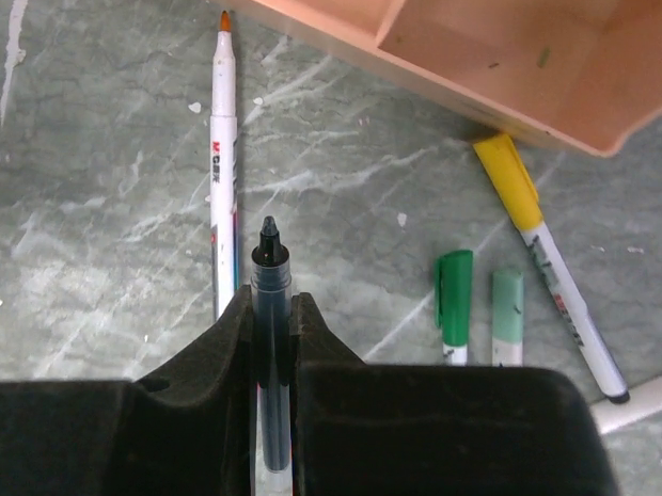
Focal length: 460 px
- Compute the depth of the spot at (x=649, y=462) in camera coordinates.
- 0.243 m or so.
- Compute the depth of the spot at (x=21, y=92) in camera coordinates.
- 0.165 m or so.
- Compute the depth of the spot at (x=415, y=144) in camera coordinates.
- 0.186 m or so.
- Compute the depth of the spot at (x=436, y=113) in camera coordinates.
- 0.183 m or so.
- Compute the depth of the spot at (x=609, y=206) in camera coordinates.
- 0.201 m or so.
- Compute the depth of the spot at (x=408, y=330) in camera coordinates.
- 0.209 m or so.
